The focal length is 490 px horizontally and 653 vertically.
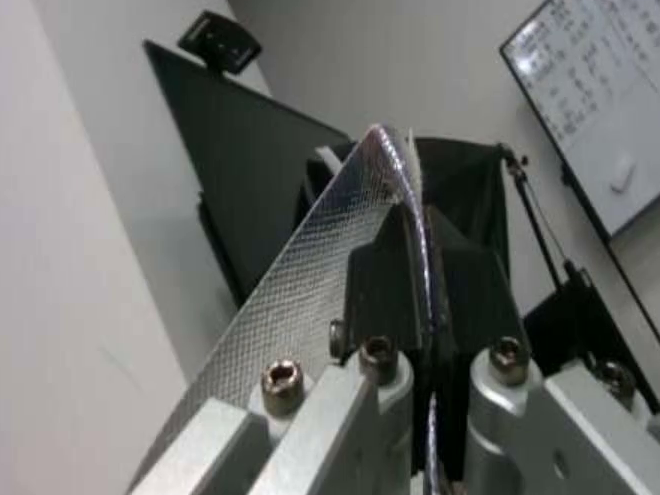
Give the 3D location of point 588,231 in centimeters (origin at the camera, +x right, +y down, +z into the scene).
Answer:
(134.9, -6.0, 242.0)

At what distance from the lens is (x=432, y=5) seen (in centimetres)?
272.7

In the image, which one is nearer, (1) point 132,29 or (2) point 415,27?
(1) point 132,29

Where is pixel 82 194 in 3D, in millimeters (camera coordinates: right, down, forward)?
(-485, -80, 1004)

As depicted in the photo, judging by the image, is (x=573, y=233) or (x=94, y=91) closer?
(x=94, y=91)

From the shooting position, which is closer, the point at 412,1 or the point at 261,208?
the point at 261,208

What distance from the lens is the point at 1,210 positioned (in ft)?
3.562

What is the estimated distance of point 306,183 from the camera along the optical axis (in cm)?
120.8

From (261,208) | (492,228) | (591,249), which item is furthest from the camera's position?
(591,249)

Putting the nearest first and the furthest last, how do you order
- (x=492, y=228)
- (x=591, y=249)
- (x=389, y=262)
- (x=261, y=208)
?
1. (x=389, y=262)
2. (x=261, y=208)
3. (x=492, y=228)
4. (x=591, y=249)

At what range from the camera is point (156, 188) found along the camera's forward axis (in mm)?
1097

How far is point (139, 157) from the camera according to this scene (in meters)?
1.102

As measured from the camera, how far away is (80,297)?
39.70 inches

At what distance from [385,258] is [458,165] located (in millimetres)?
1235

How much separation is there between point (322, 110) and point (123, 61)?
6.244 ft

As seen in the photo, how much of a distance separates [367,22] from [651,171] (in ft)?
5.468

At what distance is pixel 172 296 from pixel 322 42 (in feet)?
7.533

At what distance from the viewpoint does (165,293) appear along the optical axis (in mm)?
981

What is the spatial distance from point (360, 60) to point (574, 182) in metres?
1.366

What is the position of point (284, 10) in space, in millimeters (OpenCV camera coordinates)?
(-286, -1146, 3127)

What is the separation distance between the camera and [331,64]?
3.008 m

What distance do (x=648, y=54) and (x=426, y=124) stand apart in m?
1.147

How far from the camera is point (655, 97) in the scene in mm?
2023
